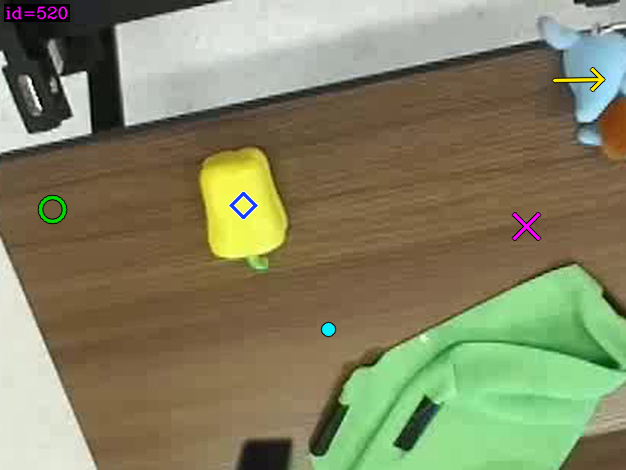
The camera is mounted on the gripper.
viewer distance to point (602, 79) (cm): 61.4
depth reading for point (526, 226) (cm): 69.4
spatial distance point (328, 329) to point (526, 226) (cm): 14.6
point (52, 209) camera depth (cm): 69.2
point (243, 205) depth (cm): 65.6
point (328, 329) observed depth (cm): 72.8
